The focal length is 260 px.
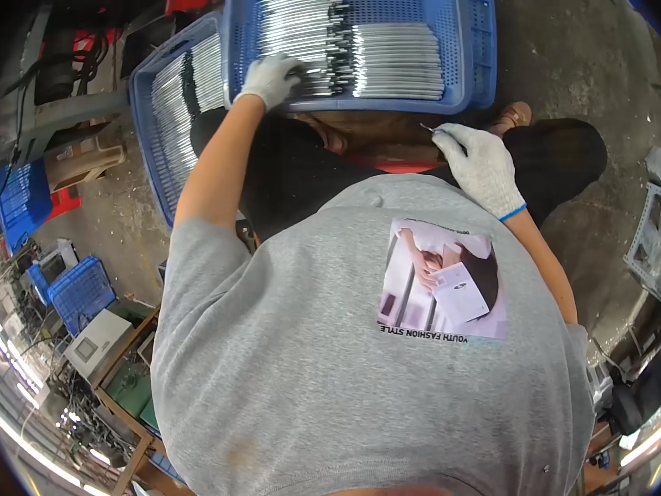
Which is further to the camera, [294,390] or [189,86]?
[189,86]

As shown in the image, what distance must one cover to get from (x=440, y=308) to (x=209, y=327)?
16.5 centimetres

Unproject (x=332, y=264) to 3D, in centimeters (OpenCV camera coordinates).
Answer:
(0.1, 1.2, 19.1)

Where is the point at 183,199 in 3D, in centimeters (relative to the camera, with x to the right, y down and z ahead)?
(-17.8, -5.8, 26.6)

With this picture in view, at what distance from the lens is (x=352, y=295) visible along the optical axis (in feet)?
0.581

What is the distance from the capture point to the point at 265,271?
0.702 feet

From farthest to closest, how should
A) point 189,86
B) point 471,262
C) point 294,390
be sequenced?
point 189,86 → point 471,262 → point 294,390

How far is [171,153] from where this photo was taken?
0.697m

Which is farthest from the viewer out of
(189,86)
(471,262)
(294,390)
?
(189,86)

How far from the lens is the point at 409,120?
67.4 centimetres

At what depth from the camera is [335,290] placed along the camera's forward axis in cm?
18.0

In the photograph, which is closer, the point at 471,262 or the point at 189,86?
the point at 471,262

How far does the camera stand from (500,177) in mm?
219

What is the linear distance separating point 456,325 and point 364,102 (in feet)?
1.136

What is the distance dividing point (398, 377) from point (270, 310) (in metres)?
0.095

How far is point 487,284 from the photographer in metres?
0.158

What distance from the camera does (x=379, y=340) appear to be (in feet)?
0.524

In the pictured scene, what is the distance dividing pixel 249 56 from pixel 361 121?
1.308 ft

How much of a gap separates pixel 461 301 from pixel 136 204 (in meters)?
1.499

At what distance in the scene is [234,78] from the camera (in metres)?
0.379

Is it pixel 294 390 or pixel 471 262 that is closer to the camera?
pixel 294 390

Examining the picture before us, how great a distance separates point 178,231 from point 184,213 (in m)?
0.029

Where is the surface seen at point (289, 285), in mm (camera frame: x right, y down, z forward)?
(-29, 27, 178)
